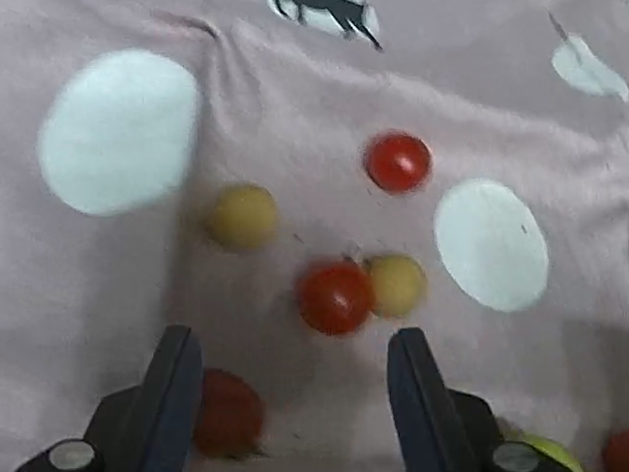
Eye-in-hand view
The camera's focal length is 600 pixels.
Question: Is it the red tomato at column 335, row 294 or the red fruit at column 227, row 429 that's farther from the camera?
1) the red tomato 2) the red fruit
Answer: 1

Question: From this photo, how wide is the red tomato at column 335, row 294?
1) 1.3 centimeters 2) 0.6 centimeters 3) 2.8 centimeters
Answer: 3

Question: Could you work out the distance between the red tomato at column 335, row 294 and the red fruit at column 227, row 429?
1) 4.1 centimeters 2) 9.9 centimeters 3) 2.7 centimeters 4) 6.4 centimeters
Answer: 4

